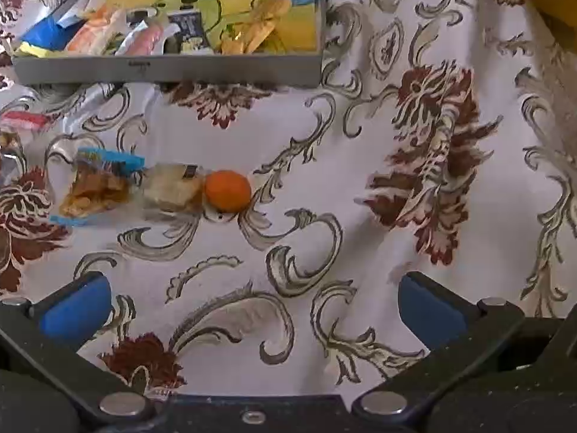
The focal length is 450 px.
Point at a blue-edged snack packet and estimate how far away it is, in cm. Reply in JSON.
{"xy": [98, 184], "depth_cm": 36.3}
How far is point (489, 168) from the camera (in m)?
0.261
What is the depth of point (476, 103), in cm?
31.5
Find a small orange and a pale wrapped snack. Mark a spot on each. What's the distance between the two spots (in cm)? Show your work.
Small orange: at (227, 191), depth ~ 35.0 cm
Pale wrapped snack: at (172, 193), depth ~ 34.5 cm
Offset across the image ~ 4.3 cm
Depth offset = 35.0 - 34.5 = 0.5 cm
Total distance = sqrt(offset across the image**2 + depth offset**2) = sqrt(4.3**2 + 0.5**2) = 4.3 cm
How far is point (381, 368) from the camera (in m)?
0.211
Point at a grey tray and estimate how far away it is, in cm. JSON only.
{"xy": [166, 69], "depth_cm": 44.0}
